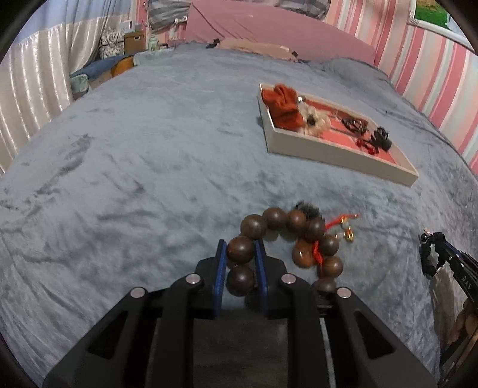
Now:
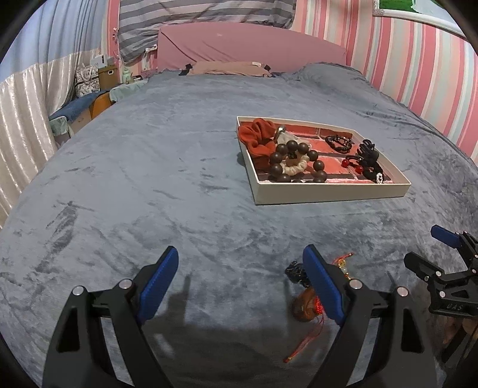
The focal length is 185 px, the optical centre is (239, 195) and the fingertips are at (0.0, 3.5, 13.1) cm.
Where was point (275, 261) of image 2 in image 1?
[280, 201]
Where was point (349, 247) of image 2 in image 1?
[353, 208]
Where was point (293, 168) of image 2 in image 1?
[308, 130]
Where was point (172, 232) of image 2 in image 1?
[183, 160]
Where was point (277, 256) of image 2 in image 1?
[283, 197]
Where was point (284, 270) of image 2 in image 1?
[288, 211]
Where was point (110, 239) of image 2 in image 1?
[119, 163]
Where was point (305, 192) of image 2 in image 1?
[317, 148]
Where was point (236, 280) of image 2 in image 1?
[239, 210]
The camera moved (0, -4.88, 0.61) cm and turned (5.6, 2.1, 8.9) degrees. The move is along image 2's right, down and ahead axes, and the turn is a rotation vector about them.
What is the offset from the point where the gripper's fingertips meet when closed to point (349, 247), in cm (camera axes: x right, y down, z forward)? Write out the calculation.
Same point in image 1: (353, 208)
Lens distortion: too large to triangulate
Depth ≈ 18.5 cm
Right of the camera ≈ 12.9 cm
Down from the camera ≈ 6.2 cm
From the fingertips = (right, down, depth) − fingertips = (12.9, 6.2, 18.5) − (0.0, 3.5, 13.1) = (12.9, 2.7, 5.4) cm
Would closing now pinch that exact spot? no
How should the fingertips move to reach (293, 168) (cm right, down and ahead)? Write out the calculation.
Same point in image 1: (308, 130)
Lens distortion: too large to triangulate
Depth ≈ 26.9 cm
Right of the camera ≈ 8.1 cm
Down from the camera ≈ -4.2 cm
From the fingertips = (right, down, depth) − fingertips = (8.1, -4.2, 26.9) − (0.0, 3.5, 13.1) = (8.1, -7.7, 13.8) cm
Would closing now pinch that exact spot? no
